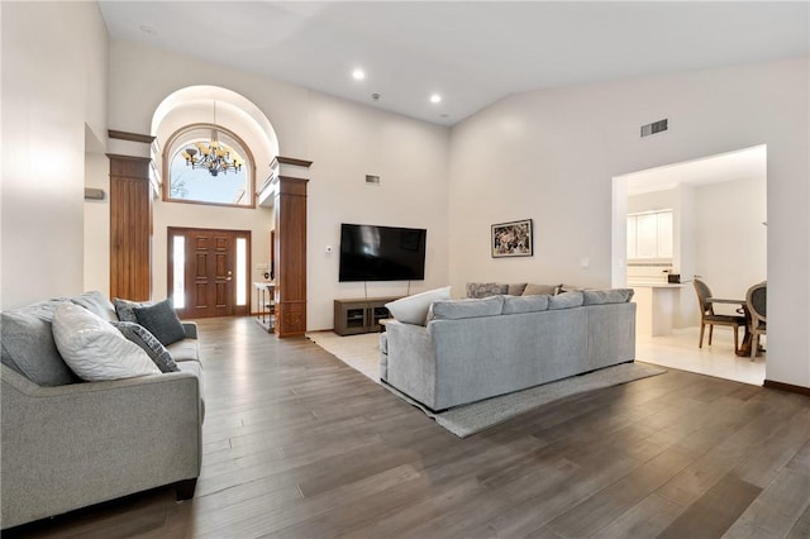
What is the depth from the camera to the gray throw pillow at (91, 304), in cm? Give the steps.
Opposite edges: (73, 296), (117, 319)
Actual span across the line of sight ≈ 38.9 cm
Apparent span = √((117 - 73)² + (319 - 296)²) = 50 px
Focal length ≈ 350 px
Distance from the camera = focal length · actual span / apparent span = 350 · 38.9 / 50 = 272.3 cm
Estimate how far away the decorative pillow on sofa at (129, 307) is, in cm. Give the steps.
Opposite edges: (112, 300), (152, 304)
Actual span across the line of sight ≈ 32.9 cm
Apparent span = √((152 - 112)² + (304 - 300)²) = 40 px
Distance from the camera = focal length · actual span / apparent span = 350 · 32.9 / 40 = 287.9 cm
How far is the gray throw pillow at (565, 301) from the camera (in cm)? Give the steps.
Opposite edges: (548, 302), (583, 298)
Actual span across the line of sight ≈ 36.2 cm
Apparent span = √((583 - 548)² + (302 - 298)²) = 35 px
Distance from the camera = focal length · actual span / apparent span = 350 · 36.2 / 35 = 362.0 cm
